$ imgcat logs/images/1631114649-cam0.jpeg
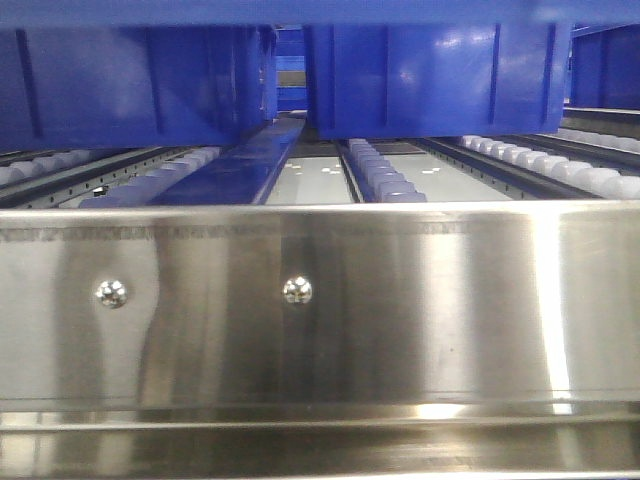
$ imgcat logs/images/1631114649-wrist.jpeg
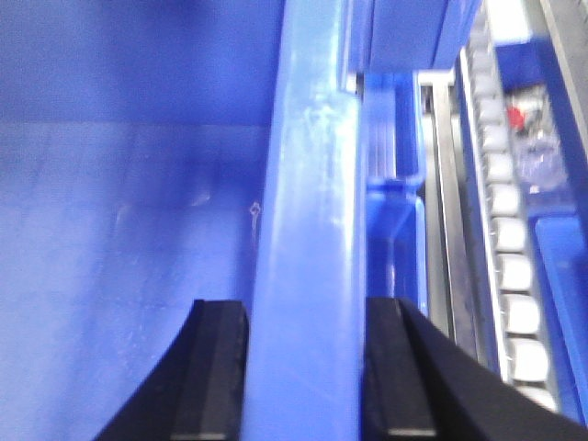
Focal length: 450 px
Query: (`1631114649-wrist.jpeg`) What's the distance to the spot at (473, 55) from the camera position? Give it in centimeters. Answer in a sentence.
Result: Its depth is about 57 cm.
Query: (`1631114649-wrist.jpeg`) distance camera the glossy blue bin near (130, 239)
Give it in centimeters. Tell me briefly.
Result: Maybe 28 cm.
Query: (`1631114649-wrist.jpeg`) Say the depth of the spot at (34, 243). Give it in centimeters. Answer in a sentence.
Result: I'd estimate 28 cm.
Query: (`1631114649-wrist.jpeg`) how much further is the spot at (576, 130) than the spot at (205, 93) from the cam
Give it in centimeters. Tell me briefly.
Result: 12 cm more distance.
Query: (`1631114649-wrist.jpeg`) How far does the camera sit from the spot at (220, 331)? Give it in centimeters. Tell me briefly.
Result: About 10 cm.
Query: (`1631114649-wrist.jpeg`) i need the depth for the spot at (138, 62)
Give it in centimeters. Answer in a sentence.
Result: The depth is 26 cm.
